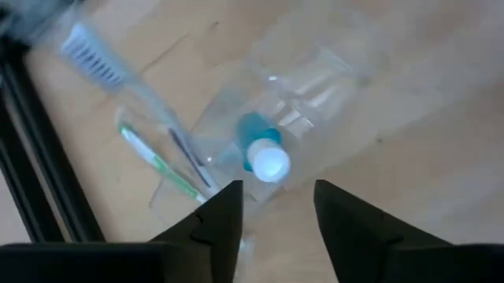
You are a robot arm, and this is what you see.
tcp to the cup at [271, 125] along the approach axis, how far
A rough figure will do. 0.13 meters
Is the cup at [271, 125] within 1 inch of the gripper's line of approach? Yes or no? yes
